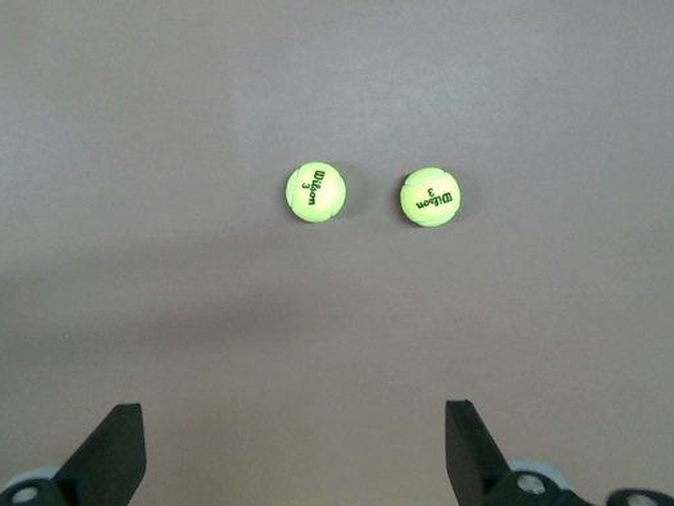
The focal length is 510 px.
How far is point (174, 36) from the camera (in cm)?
60.0
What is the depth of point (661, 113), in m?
0.623
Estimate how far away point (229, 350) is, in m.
0.654
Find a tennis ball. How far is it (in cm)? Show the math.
Location: (315, 192)
Endpoints: (315, 162), (315, 221)
Apparent size = 221 - 162 = 59 px
Real size ~ 6.7 cm
Distance = focal length * real size / apparent size = 510 * 6.7 / 59 = 57.9 cm
